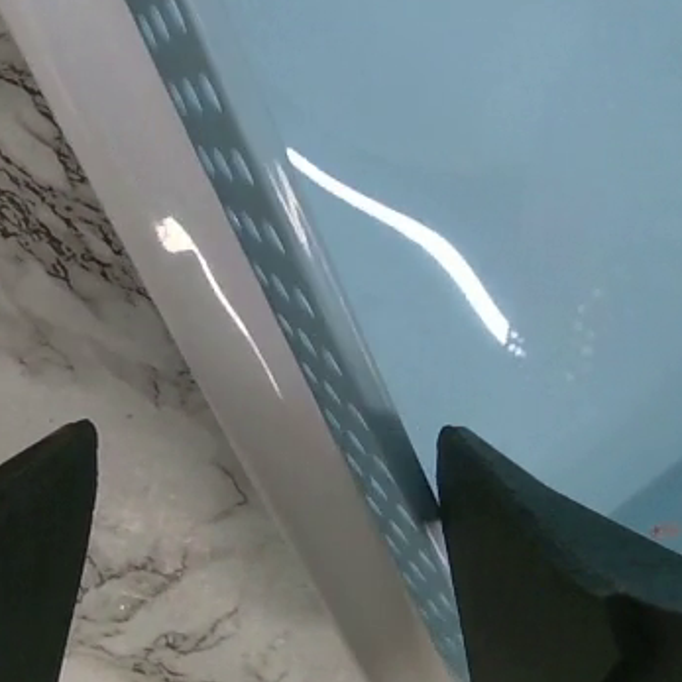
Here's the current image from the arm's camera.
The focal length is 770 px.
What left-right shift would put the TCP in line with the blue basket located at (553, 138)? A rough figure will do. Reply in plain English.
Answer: About 8 centimetres to the right, I think.
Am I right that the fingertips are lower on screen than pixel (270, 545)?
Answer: No.
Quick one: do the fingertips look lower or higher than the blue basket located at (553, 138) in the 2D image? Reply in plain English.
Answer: The fingertips are lower in the 2D image.
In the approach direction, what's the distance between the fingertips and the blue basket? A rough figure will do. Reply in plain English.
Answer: Something like 11 centimetres.
